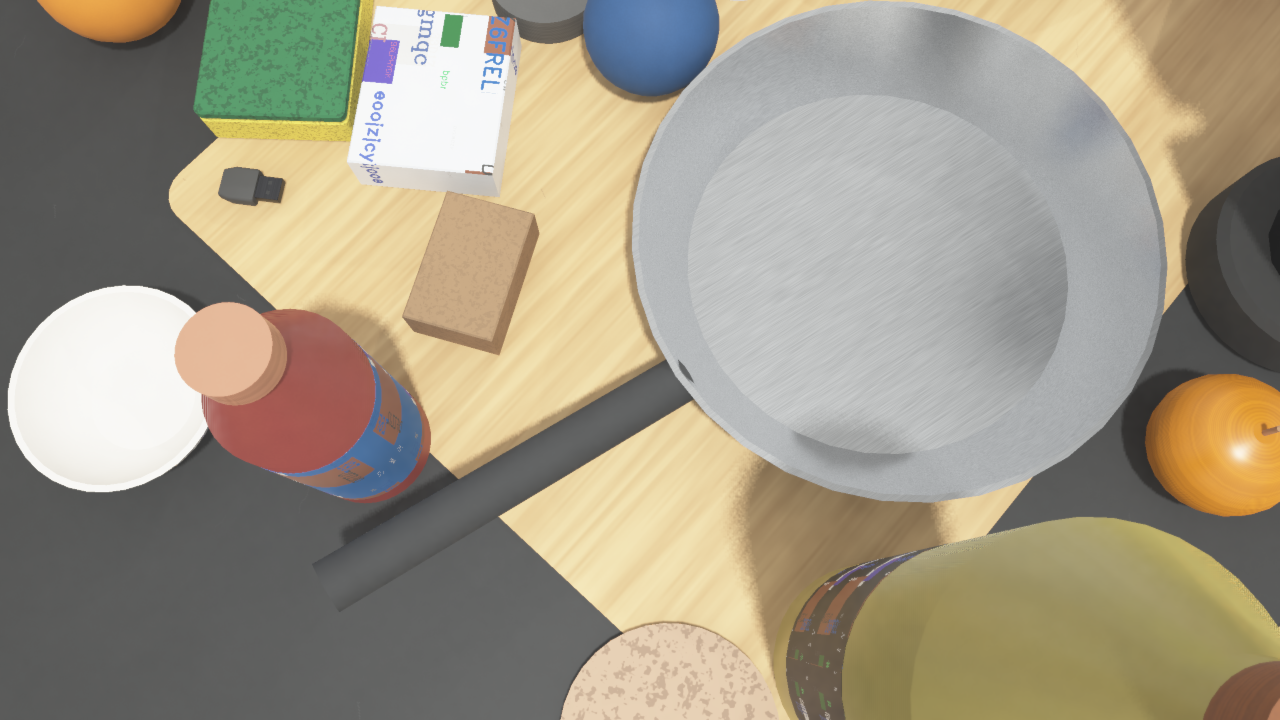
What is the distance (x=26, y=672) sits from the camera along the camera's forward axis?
17.43 inches

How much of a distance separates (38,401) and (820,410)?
1.184ft

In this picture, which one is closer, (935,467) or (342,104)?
(935,467)

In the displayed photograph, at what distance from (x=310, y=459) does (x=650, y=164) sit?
204mm

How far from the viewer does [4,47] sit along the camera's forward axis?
52.1 centimetres

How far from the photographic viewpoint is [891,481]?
0.429 meters

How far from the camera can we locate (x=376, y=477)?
415mm

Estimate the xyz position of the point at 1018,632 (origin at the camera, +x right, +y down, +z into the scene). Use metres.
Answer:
(0.077, 0.055, 0.201)

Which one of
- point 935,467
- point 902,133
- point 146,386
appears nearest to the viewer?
point 935,467

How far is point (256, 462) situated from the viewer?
34.5 centimetres

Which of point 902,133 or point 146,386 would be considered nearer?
point 146,386

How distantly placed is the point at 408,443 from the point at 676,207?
168mm

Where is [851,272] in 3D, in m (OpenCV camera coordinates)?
(0.103, -0.043, 0.484)

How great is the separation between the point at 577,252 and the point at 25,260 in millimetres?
274

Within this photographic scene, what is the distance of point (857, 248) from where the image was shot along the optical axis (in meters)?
0.487

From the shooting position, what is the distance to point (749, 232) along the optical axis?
0.489 meters

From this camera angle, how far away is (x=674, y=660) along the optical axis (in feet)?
1.439

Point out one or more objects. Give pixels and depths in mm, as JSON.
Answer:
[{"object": "box", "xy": [436, 101], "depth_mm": 482}, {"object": "bowl", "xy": [106, 391], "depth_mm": 471}]
